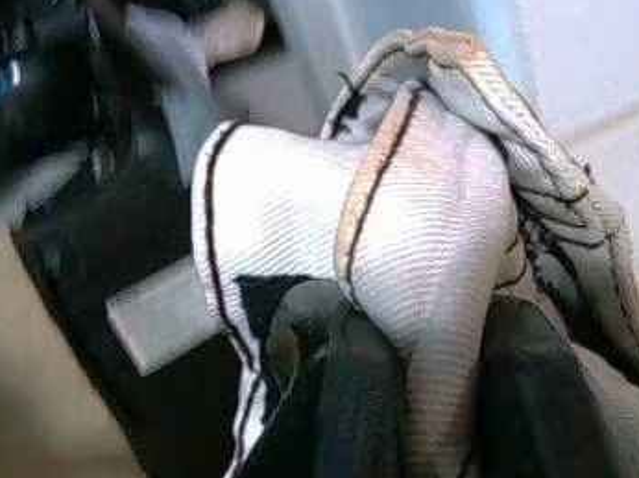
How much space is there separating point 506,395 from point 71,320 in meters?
0.395

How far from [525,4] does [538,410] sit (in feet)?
0.595

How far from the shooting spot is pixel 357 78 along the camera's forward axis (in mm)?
115

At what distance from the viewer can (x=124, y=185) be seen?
0.427 metres

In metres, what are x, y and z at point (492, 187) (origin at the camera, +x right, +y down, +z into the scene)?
(0.021, -0.006, 0.090)

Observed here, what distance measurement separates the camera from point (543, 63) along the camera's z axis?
22.9 cm

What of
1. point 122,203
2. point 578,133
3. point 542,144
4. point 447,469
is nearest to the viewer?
point 447,469

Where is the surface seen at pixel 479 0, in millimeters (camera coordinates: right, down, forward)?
(48, -72, 220)

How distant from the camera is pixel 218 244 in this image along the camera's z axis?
10.3 centimetres

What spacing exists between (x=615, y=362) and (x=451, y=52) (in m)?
0.054

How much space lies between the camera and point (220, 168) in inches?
4.02

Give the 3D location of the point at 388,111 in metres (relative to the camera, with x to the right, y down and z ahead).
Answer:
(0.009, -0.017, 0.099)

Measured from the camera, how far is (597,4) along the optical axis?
0.224 meters

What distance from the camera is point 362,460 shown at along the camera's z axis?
0.060 meters

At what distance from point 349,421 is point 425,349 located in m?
0.015

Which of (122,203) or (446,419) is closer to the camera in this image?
(446,419)

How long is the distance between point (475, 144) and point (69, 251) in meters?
0.365

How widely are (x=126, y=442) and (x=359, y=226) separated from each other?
40.7 cm

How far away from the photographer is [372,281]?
8.1 centimetres

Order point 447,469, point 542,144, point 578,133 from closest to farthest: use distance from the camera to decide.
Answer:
point 447,469 → point 542,144 → point 578,133

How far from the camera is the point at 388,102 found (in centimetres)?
10.8

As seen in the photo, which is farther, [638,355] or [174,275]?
[174,275]

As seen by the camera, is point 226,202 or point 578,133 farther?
point 578,133
